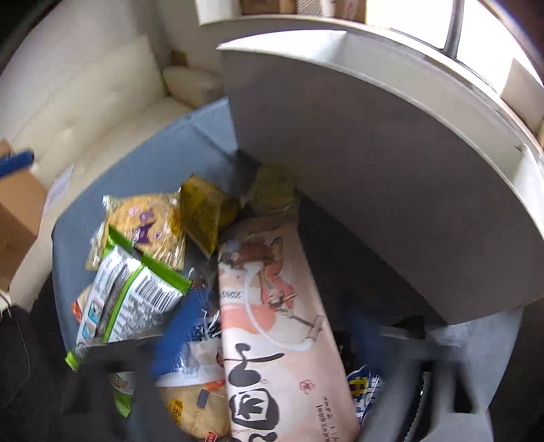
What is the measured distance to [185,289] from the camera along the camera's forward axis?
12.4 cm

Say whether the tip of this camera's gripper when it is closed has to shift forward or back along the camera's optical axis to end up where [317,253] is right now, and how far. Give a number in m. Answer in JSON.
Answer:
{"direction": "forward", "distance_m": 0.031}

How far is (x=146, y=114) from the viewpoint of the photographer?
2.645ft

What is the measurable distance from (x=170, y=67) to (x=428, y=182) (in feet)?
4.310

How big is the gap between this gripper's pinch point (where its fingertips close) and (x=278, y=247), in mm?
31

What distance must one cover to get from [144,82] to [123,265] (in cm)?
122.1

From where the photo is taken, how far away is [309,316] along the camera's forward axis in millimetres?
100

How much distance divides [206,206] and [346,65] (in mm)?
284

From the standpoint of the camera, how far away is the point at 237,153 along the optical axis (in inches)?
8.54

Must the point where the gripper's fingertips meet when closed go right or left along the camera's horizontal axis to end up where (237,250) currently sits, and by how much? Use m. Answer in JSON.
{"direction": "left", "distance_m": 0.022}

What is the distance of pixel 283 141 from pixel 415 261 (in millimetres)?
134

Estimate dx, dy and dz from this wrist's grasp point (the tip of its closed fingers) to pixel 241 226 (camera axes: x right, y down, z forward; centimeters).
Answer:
(-2.2, -4.3, 2.9)

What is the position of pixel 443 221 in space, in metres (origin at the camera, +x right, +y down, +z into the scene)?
(0.094, -0.008, 0.083)

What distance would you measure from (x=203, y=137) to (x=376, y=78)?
0.250 meters

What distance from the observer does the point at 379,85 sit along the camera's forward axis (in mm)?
65

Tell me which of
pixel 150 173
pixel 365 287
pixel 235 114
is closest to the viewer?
pixel 365 287

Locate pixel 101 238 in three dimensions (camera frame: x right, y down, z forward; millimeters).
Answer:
(-152, 3, 145)

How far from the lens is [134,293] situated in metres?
0.115

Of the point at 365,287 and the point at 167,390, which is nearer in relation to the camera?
the point at 167,390

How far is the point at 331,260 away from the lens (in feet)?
0.513

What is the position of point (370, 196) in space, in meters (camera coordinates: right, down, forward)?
(0.065, -0.025, 0.121)

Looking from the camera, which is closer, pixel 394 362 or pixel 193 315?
pixel 394 362

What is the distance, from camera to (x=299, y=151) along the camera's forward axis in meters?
0.145

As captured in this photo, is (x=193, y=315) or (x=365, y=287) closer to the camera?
(x=193, y=315)

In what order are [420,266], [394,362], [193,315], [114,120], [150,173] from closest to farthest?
[394,362], [193,315], [420,266], [150,173], [114,120]

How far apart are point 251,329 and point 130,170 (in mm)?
257

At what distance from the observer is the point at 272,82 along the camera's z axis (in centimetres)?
11.0
